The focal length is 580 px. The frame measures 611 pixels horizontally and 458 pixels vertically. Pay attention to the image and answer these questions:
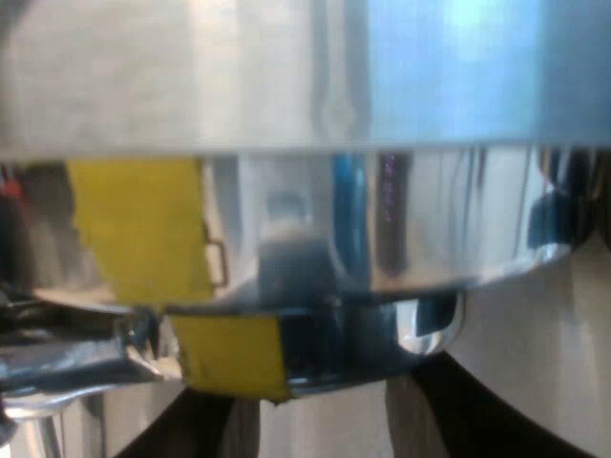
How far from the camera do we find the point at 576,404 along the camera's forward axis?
0.536 feet

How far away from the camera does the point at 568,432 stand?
0.165 m

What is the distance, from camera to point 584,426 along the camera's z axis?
0.164 meters

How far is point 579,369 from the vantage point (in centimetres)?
16.2

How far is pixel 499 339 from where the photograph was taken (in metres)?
0.163

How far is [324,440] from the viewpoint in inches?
6.59

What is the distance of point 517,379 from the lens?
0.164 metres

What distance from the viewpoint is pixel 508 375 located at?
6.48 inches
